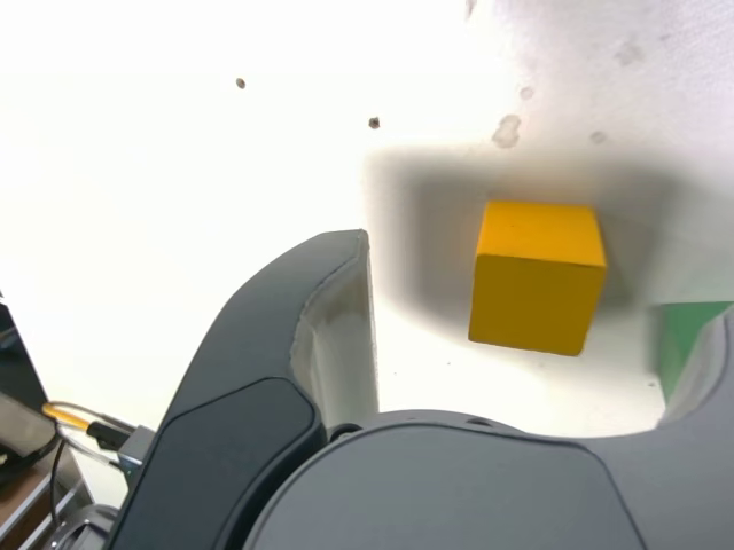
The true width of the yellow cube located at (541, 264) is 3.9 centimetres.
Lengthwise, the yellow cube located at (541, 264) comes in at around 5.5 centimetres.
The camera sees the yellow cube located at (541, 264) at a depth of 14.0 centimetres.
